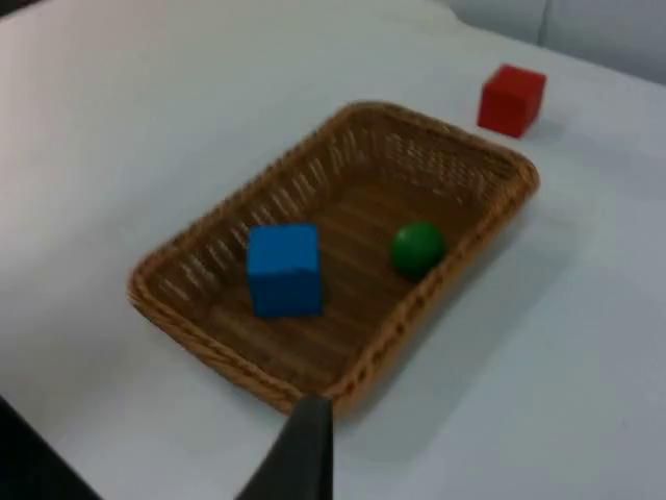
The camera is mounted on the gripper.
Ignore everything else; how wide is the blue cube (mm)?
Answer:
51 mm.
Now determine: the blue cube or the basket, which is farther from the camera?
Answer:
The basket.
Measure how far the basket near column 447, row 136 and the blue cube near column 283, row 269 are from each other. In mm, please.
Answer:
203 mm.
